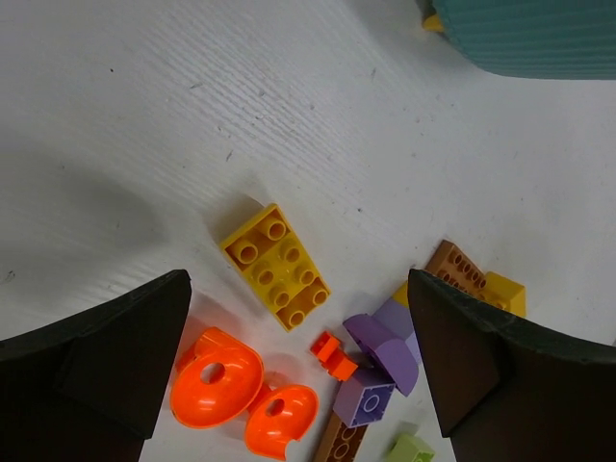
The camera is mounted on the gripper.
Q1. Locate a yellow brick and estimate the distance from the camera (centimeters).
A1. (276,265), 17.7 cm

